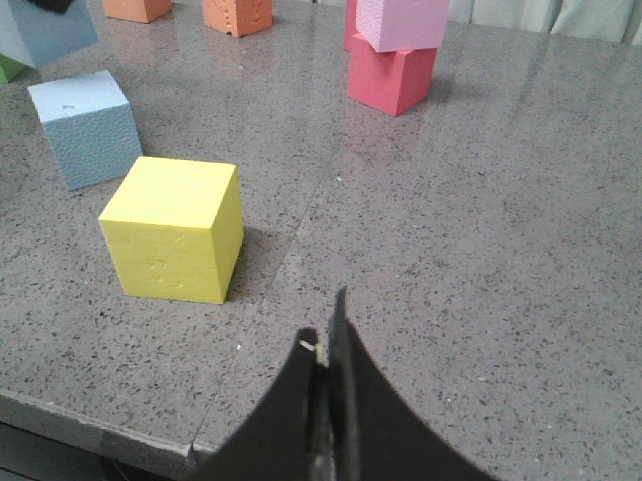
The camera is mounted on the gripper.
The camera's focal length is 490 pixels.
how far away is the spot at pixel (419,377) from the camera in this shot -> approx. 26.8 cm
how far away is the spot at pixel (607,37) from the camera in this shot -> approx. 64.7 cm
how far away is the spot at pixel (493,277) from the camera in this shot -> approx. 32.5 cm
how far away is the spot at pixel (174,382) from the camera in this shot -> approx. 26.1 cm
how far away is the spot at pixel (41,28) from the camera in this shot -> approx. 37.0 cm
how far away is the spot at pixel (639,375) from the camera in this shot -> approx. 27.4 cm
